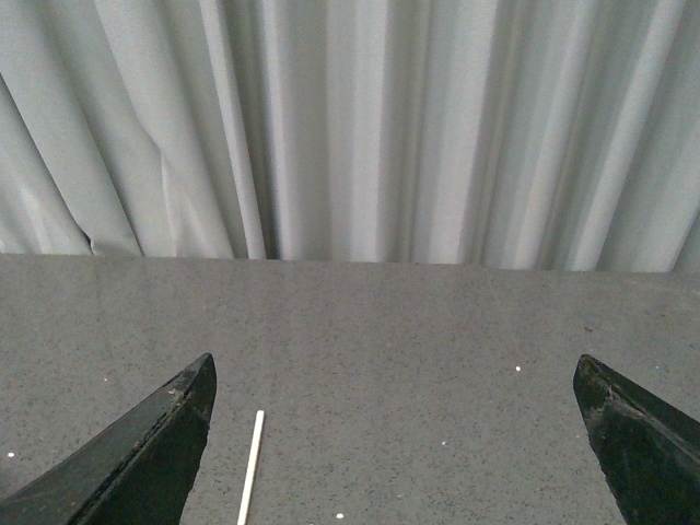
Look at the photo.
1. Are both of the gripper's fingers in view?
Yes, both are.
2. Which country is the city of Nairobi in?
Nairobi is in Kenya.
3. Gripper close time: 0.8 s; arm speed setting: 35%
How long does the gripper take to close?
0.8 s
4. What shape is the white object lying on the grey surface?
It is a thin, straight stick shape.
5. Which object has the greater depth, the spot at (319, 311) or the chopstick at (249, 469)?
spot at (319, 311)
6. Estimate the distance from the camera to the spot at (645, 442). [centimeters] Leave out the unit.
7.8
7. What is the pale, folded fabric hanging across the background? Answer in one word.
Curtain
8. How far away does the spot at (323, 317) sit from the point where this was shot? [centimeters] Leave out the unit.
57.9
